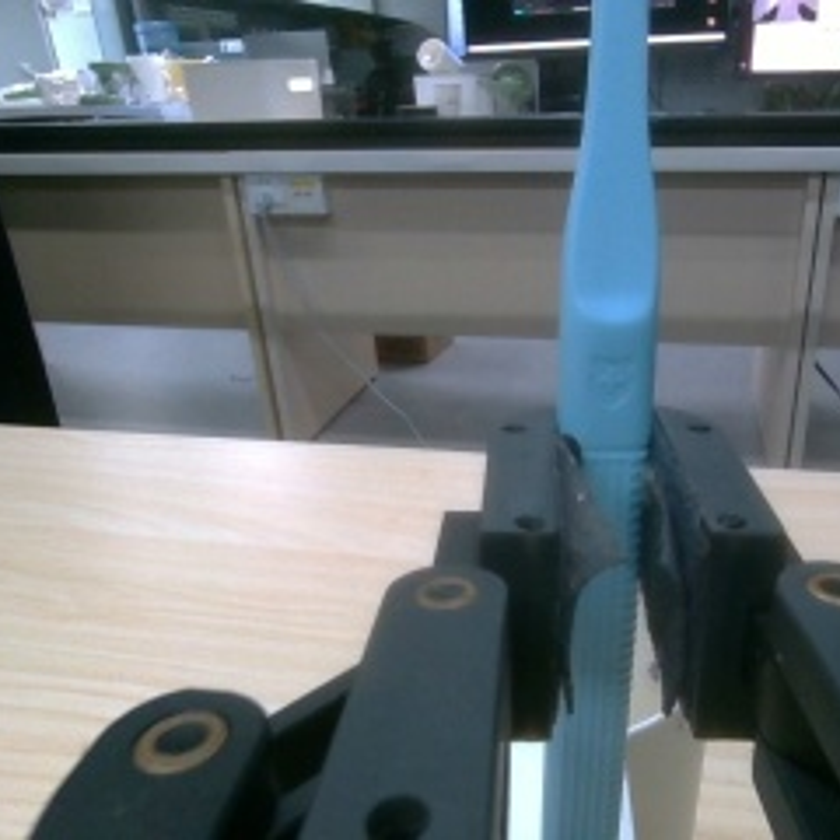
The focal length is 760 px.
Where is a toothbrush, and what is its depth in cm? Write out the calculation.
Position in the image: (610, 260)
Endpoints: (557, 416), (648, 420)
Size in pixels = √((648 - 557)² + (420 - 416)²) = 91 px
Real size ≈ 1.1 cm
Depth = focal length · real size / size in pixels = 760 · 1.1 / 91 = 9.2 cm
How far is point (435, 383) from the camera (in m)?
2.13
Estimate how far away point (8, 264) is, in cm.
120.4
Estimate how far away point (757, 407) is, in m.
1.78
